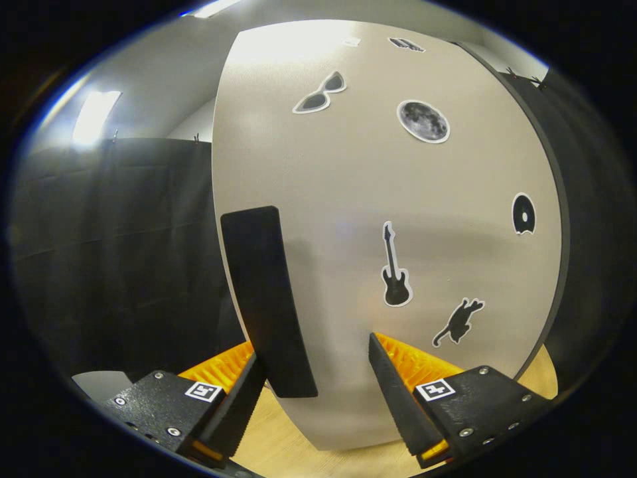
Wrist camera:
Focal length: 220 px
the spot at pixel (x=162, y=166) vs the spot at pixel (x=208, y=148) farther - the spot at pixel (x=208, y=148)
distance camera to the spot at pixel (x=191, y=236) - 36.0 inches
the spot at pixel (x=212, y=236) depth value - 39.3 inches
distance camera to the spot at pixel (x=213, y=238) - 39.3 inches
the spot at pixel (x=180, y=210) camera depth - 35.0 inches
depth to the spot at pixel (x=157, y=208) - 30.8 inches
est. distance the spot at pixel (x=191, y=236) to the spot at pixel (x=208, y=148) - 25.1 inches
